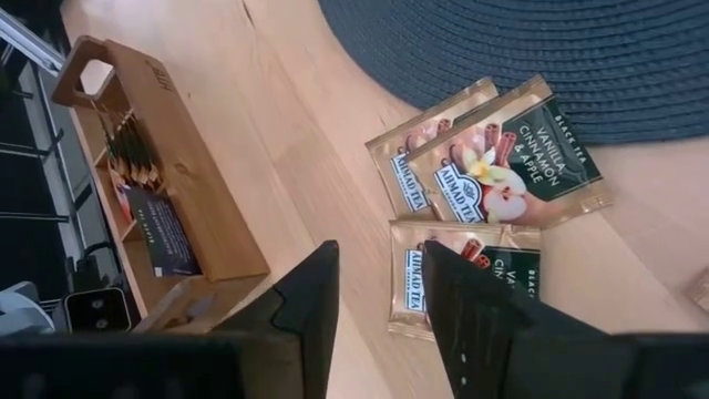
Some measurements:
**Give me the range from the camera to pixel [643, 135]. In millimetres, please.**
157mm.

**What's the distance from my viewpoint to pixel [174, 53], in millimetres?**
336mm.

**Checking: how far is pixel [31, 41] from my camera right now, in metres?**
0.423m.

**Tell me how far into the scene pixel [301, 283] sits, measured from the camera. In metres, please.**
0.076m.

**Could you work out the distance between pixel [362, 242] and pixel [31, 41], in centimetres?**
48.6cm.

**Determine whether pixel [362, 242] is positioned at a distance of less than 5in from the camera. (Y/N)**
N.

